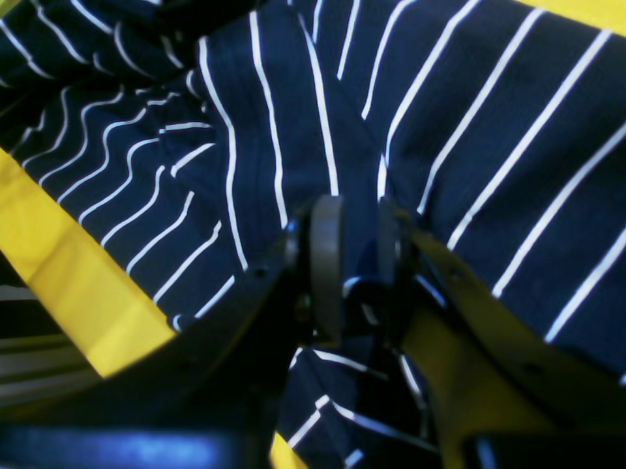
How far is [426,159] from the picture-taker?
0.521ft

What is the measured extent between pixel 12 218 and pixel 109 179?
11.4cm

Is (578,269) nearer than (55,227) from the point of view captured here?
Yes

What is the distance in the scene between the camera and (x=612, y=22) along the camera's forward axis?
0.14 metres

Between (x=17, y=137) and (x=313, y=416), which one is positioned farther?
(x=17, y=137)

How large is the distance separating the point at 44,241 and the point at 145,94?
13.0cm

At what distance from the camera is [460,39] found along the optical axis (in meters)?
0.15

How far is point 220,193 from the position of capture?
19.9 centimetres

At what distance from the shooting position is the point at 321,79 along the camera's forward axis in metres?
0.18

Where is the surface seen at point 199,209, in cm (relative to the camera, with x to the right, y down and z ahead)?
(-6.2, -1.4, 20.7)

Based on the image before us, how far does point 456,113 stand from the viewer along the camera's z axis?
152 mm

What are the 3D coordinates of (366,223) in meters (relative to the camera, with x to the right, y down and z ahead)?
(0.024, -0.005, 0.157)

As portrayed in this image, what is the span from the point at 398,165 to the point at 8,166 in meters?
0.31

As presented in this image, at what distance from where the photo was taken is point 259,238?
18.3 centimetres

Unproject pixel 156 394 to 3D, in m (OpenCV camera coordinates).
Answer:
(-0.021, 0.022, 0.051)

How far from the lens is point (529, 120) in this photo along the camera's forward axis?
13.8 cm

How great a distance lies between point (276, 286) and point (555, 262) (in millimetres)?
117

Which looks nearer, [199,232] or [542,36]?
[542,36]

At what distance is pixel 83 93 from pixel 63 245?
105 millimetres

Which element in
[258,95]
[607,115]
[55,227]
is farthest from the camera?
[55,227]

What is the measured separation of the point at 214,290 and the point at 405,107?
13.2cm

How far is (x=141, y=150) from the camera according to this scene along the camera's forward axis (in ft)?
0.76

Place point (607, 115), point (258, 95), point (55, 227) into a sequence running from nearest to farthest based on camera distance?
point (607, 115)
point (258, 95)
point (55, 227)
